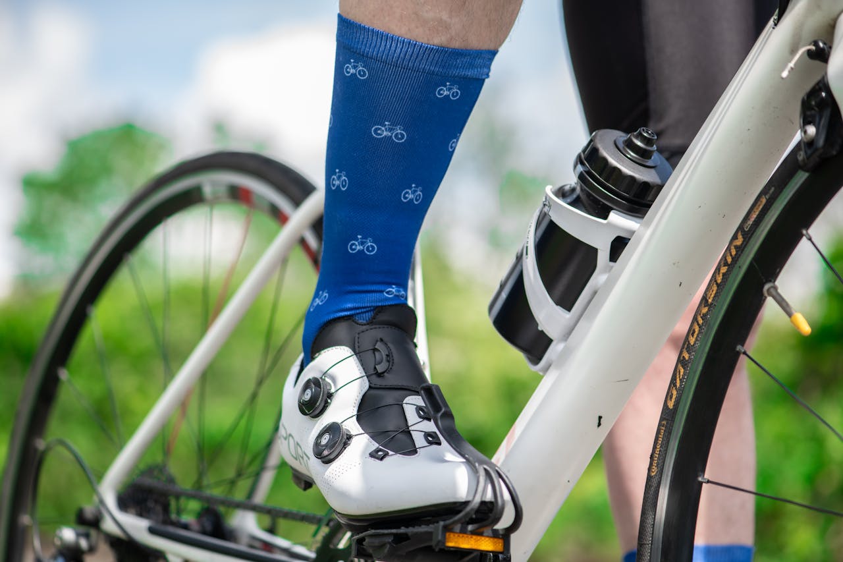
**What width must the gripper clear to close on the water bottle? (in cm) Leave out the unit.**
6.2

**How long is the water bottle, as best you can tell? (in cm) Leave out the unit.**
17.0

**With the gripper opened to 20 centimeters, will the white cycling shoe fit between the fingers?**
yes

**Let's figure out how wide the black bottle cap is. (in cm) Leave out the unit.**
6.2

